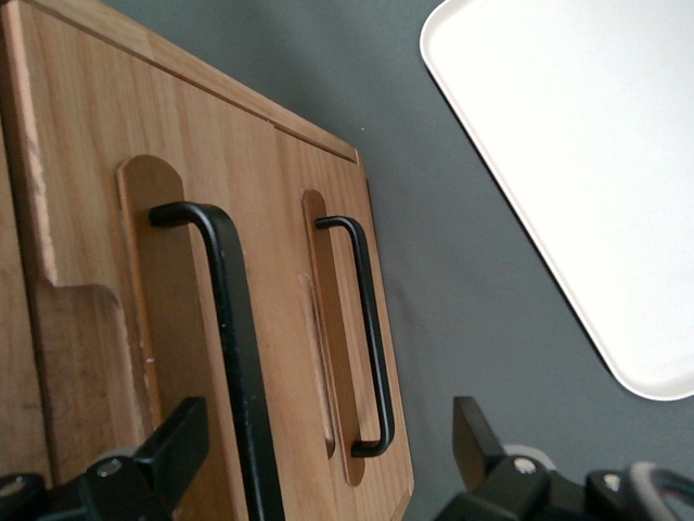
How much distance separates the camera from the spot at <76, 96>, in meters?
0.141 m
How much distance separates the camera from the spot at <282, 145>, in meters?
0.276 m
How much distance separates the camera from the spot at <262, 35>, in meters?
0.453 m
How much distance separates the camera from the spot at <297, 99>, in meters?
0.441 m
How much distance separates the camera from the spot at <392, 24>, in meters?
0.399 m
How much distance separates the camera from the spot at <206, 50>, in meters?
0.480 m
